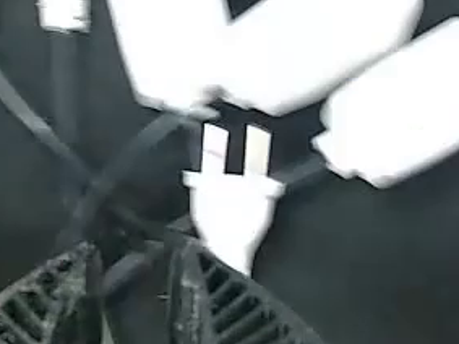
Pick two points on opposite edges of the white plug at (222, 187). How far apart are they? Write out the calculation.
Actual size ≈ 2.9 cm
Opposite edges: (185, 172), (273, 209)
Apparent size = √((273 - 185)² + (209 - 172)²) = 95 px
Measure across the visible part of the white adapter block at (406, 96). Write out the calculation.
Actual size ≈ 3.4 cm
Opposite edges: (383, 60), (445, 157)
Apparent size = √((445 - 383)² + (157 - 60)²) = 115 px
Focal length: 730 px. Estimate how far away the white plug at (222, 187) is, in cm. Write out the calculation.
Distance from the camera = focal length × actual size / apparent size = 730 × 2.9 / 95 = 22.3 cm
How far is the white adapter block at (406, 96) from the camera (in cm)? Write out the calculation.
Distance from the camera = focal length × actual size / apparent size = 730 × 3.4 / 115 = 21.6 cm
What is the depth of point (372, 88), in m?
0.22
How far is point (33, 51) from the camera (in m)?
0.25
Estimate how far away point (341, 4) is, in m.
0.21
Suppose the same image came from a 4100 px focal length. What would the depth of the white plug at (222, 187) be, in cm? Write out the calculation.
Distance from the camera = focal length × actual size / apparent size = 4100 × 2.9 / 95 = 125.2 cm
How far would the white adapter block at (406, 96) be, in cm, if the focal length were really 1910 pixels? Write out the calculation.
Distance from the camera = focal length × actual size / apparent size = 1910 × 3.4 / 115 = 56.5 cm
